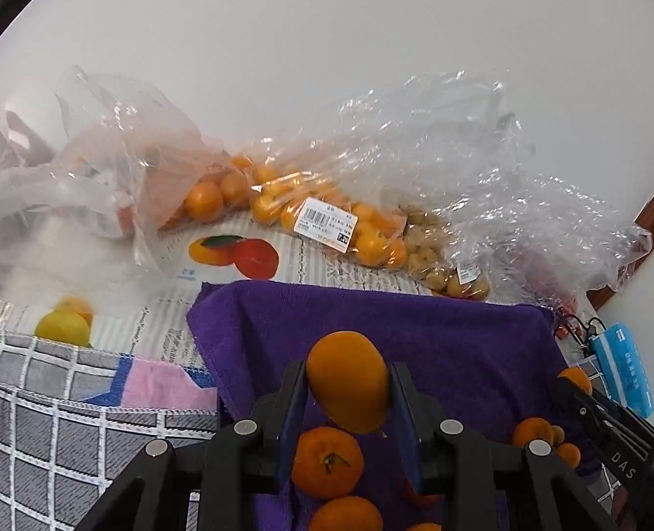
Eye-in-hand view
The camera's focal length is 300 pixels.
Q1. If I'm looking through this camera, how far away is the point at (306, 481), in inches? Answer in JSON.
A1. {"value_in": 4.9}

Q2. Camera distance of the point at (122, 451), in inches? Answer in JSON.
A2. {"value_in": 4.9}

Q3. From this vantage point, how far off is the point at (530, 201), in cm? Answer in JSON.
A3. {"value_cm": 26.0}

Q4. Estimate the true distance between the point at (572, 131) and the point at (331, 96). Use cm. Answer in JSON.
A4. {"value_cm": 34.2}

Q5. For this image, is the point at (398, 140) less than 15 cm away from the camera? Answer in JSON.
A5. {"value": false}

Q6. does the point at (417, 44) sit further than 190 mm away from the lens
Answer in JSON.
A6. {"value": true}

